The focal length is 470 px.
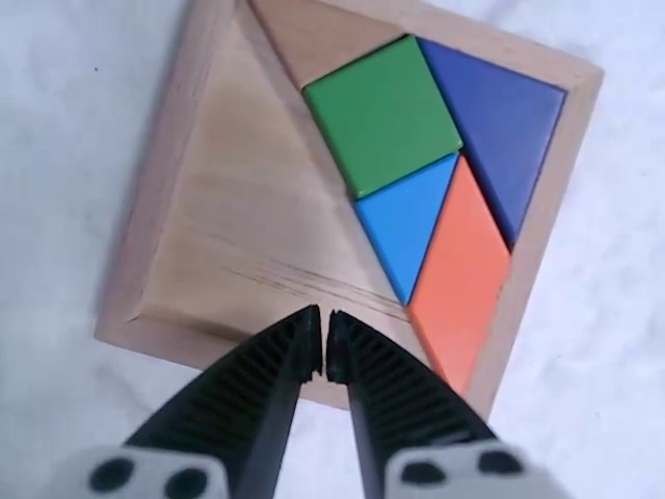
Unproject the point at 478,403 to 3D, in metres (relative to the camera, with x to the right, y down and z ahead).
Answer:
(0.041, 0.047, 0.143)

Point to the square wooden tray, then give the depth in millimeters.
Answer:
(219,251), 140 millimeters

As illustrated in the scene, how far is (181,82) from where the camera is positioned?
0.439 ft

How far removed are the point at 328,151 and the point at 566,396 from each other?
0.360 feet

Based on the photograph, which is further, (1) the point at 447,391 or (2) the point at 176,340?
(2) the point at 176,340

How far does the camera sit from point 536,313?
0.151 metres

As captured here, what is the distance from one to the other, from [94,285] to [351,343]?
8.1 cm

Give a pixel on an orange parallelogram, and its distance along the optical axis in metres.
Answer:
[462, 282], 0.138 metres

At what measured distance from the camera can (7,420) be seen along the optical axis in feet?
0.456

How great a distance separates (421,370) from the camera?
0.336 feet

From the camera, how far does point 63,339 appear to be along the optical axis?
0.456ft

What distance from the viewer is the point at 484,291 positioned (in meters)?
0.139

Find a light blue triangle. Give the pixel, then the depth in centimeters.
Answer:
[410, 218], 13.5 centimeters

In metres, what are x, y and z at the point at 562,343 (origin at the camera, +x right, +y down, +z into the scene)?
(0.071, 0.030, 0.152)

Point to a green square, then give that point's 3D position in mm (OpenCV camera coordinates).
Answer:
[383,113], at (11, -39, 133)

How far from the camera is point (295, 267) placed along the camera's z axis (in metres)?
0.141

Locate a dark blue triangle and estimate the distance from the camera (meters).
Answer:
(499, 119), 0.136 meters

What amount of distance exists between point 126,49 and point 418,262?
0.105 metres

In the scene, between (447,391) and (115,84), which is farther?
(115,84)

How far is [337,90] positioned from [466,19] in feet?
0.140

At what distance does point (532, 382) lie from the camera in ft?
0.497
